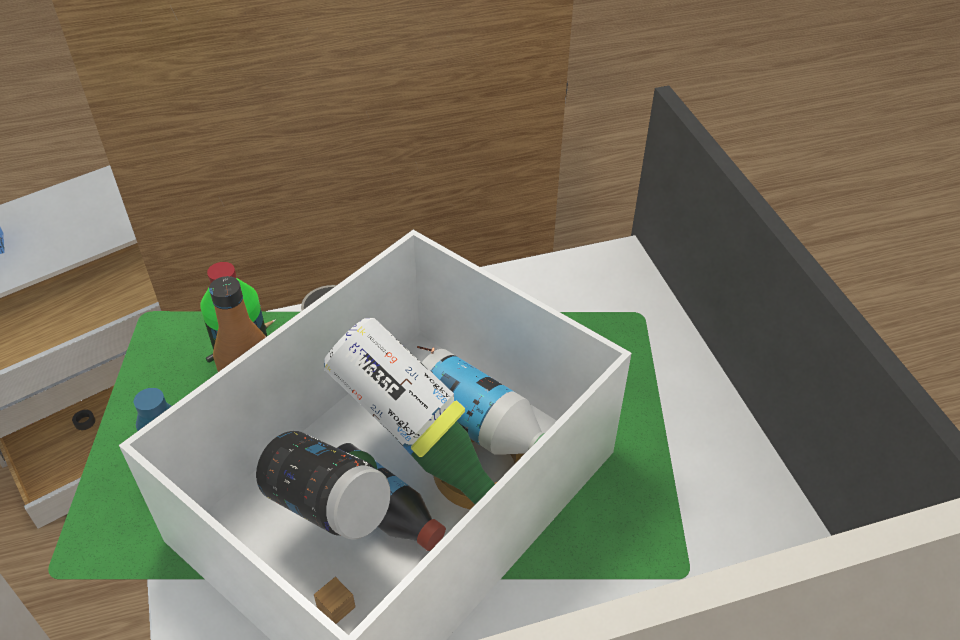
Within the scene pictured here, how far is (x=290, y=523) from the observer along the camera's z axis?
971 mm

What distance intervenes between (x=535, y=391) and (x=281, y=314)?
36.2cm

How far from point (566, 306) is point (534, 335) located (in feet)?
0.709

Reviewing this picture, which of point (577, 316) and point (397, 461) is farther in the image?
point (577, 316)

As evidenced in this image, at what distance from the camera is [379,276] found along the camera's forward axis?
1031 millimetres

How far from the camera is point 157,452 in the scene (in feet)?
2.867

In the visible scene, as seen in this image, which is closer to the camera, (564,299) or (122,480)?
(122,480)

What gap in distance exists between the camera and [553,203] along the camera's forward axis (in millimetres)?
1677

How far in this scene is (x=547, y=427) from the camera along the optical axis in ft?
3.485

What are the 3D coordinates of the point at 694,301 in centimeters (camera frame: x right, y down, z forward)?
(27.6, -2.4, 116.8)

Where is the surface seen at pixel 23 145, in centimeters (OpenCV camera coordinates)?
(-153.0, -58.5, 304.4)

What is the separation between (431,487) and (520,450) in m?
0.113

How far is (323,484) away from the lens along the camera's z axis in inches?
32.64

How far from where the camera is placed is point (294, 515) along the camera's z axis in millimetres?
978

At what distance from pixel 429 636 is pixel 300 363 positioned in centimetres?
32.3

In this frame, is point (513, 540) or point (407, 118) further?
point (407, 118)

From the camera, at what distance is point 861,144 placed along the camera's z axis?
120.75 inches
